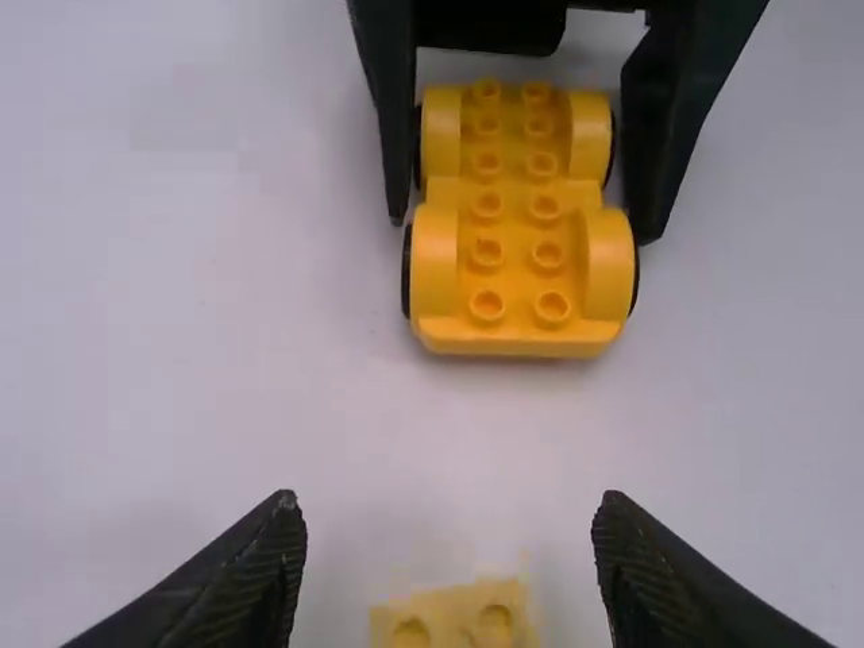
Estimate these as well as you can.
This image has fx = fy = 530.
1. Is the target, the orange-yellow plastic wheeled chassis at (513,230), left or right of where the fingers are?
right
2. What's the tool-frame vertical offset between the gripper's line and the orange-yellow plastic wheeled chassis at (513,230)?
up by 3.5 cm
3. How much more must the gripper move forward for its fingers to be level with the orange-yellow plastic wheeled chassis at (513,230)?
6.8 cm
